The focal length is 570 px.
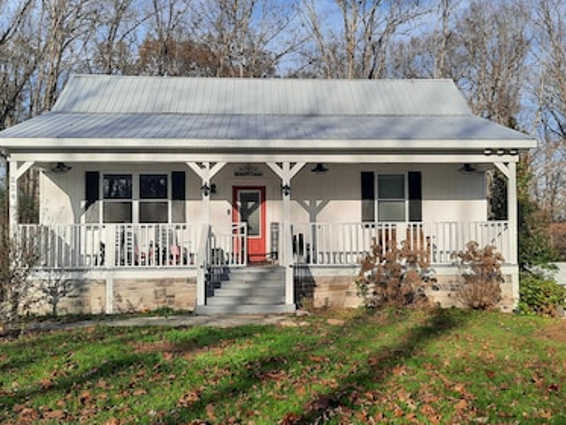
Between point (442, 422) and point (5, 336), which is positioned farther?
point (5, 336)

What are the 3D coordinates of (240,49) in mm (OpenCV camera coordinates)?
(-1967, -7607, 26436)

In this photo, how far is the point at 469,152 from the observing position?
36.9 feet

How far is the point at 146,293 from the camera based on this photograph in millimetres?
10841

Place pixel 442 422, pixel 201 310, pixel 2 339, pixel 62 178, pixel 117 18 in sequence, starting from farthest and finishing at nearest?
pixel 117 18
pixel 62 178
pixel 201 310
pixel 2 339
pixel 442 422

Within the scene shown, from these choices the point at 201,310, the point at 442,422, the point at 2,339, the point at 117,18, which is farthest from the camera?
the point at 117,18

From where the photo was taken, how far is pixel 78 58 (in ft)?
89.7

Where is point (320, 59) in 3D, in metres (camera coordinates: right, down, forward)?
(1.82, -7.28, 26.93)

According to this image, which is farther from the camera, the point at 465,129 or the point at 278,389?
the point at 465,129

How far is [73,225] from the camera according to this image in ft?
35.5

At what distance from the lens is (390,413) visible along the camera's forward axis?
4.89m

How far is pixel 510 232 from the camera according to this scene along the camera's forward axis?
35.6 feet

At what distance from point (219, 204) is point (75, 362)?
6.71 metres

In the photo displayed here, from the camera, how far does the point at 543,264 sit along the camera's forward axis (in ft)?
43.3

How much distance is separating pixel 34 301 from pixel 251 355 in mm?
5337

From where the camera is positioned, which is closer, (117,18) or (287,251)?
(287,251)

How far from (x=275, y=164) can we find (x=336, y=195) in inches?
94.3

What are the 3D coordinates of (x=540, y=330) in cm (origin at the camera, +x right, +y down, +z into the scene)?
(417, 190, 899)

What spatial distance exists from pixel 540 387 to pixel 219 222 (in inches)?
329

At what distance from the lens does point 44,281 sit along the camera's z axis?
1073cm

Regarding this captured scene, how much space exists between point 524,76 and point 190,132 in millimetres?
19989

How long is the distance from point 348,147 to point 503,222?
3434mm

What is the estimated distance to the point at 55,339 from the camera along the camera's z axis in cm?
797
